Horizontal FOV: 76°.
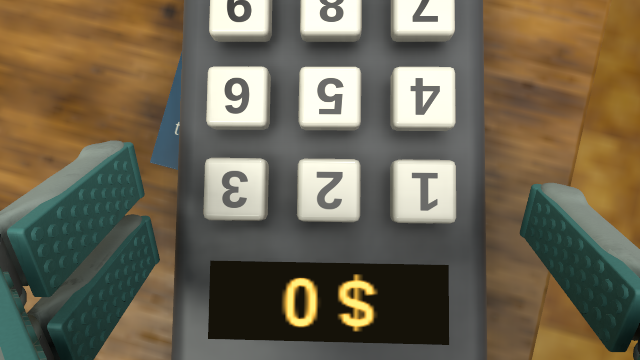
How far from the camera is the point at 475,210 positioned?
13.9 centimetres

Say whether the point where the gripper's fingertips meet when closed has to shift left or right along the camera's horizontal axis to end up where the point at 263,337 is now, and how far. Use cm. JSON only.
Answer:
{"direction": "left", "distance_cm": 2.3}

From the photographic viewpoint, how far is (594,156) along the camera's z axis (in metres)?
1.053

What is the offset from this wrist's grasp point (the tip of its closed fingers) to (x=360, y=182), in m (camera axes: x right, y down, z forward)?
(0.009, -0.008, 0.008)

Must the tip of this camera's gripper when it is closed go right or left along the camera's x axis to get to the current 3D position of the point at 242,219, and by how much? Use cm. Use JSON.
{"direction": "left", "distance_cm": 2.9}

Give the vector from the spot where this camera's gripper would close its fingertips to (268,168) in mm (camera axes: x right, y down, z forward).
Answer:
(-21, -12, 3)

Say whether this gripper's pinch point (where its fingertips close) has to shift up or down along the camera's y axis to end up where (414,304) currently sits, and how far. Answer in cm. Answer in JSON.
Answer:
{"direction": "down", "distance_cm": 3.3}

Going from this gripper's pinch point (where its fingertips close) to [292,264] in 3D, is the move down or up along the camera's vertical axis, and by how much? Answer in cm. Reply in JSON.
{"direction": "down", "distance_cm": 2.0}

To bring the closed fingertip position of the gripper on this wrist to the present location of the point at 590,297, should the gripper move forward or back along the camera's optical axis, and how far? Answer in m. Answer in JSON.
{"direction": "back", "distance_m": 0.035}

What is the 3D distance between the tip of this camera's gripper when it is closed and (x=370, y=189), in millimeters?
16

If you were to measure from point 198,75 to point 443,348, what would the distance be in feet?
0.408

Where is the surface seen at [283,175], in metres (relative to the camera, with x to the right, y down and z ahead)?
(-0.013, -0.002, 0.141)

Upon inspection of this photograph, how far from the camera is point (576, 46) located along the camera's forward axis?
172 mm

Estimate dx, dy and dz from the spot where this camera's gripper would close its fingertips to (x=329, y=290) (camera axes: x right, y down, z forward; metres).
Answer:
(-0.001, 0.028, 0.005)

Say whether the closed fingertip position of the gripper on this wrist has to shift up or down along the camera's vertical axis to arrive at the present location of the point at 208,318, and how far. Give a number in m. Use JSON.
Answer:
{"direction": "down", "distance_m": 0.038}

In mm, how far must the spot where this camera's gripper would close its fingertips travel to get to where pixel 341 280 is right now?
26

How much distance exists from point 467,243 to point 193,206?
9.4cm

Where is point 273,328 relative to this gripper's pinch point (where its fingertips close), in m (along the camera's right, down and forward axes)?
(-0.020, 0.041, 0.005)

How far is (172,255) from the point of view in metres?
0.172

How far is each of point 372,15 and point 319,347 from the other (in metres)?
0.115
